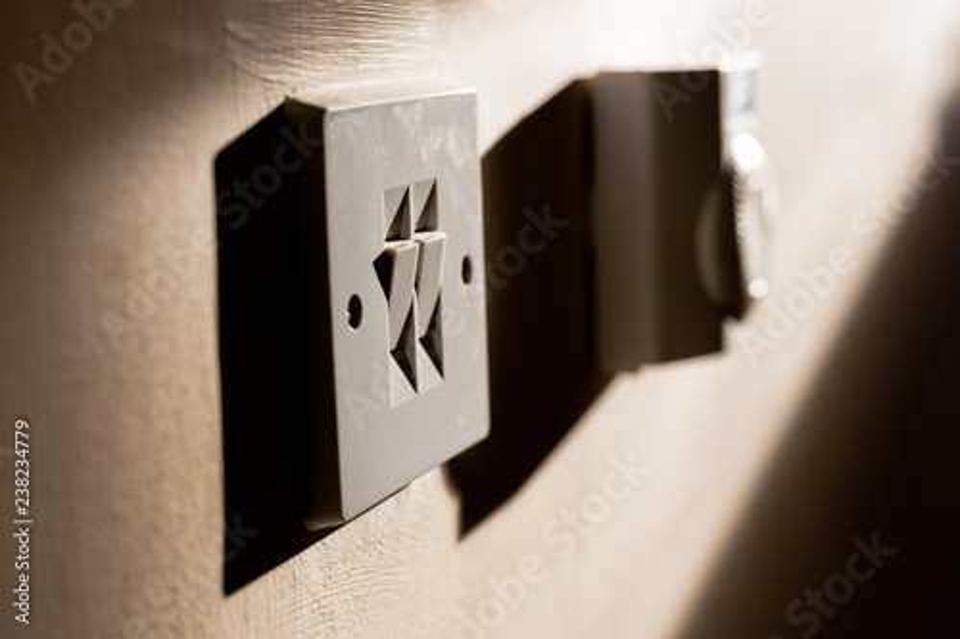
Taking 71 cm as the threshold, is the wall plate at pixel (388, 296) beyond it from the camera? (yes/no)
no
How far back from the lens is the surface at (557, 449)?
48.2 cm
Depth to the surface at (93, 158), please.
31.5 cm
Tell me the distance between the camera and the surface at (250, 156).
34.9 cm
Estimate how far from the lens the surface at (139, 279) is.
32.5 cm
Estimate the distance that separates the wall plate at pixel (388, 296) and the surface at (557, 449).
12.6 cm
